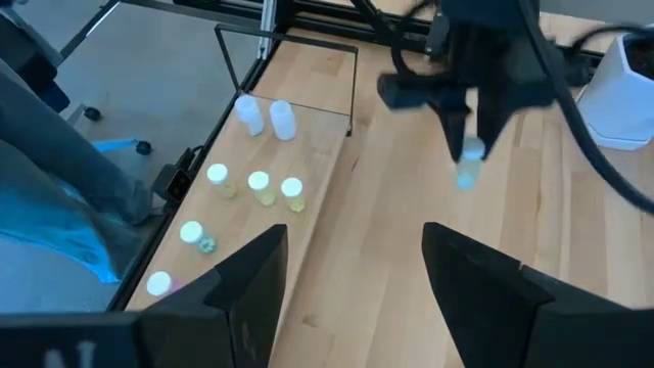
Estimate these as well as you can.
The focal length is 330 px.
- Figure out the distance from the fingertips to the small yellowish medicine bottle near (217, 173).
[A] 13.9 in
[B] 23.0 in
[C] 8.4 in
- A
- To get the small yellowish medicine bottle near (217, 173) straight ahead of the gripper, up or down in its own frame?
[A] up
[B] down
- B
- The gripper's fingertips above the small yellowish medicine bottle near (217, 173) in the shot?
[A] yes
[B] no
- B
